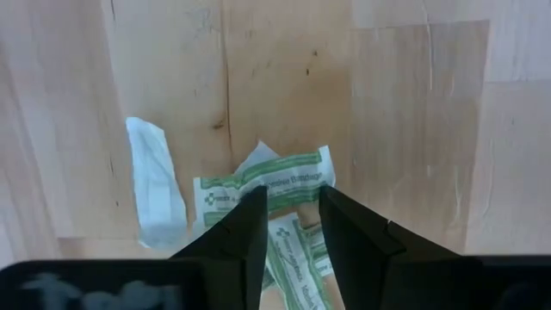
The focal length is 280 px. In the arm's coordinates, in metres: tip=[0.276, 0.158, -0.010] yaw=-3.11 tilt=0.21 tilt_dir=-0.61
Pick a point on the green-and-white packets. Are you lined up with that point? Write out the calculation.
Green-and-white packets: at (268, 180)
Going straight down, the gripper lands at: (301, 200)
Offset right in the picture ≈ -0.013 m
Offset up in the picture ≈ 0.008 m
Picture right, in the arm's axes = (cos(yaw), sin(yaw)) = (cos(-3.11), sin(-3.11)) = (-1.000, -0.032)
Picture up, in the arm's axes = (-sin(yaw), cos(yaw)) = (0.032, -1.000)
Move = offset right · picture right + offset up · picture up = -0.013 · (-1.000, -0.032) + 0.008 · (0.032, -1.000) = (0.013, -0.008) m
New position = tip + move = (0.276, 0.158) + (0.013, -0.008) = (0.289, 0.150) m
Distance to move = √(0.013² + (-0.008)²) = 0.015 m
Lined up (within 0.02 m)? 0.015 < 0.02, so yes
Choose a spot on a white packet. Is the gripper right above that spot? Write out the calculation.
White packet: at (156, 184)
Going straight down, the gripper lands at: (301, 200)
Offset right in the picture ≈ -0.059 m
Offset up in the picture ≈ 0.004 m
Picture right, in the arm's axes = (cos(yaw), sin(yaw)) = (cos(-3.11), sin(-3.11)) = (-1.000, -0.032)
Picture up, in the arm's axes = (-sin(yaw), cos(yaw)) = (0.032, -1.000)
Move = offset right · picture right + offset up · picture up = -0.059 · (-1.000, -0.032) + 0.004 · (0.032, -1.000) = (0.059, -0.002) m
New position = tip + move = (0.276, 0.158) + (0.059, -0.002) = (0.335, 0.156) m
Distance to move = √(0.059² + (-0.002)²) = 0.059 m
Lined up (within 0.02 m)? 0.059 ≥ 0.02, so no
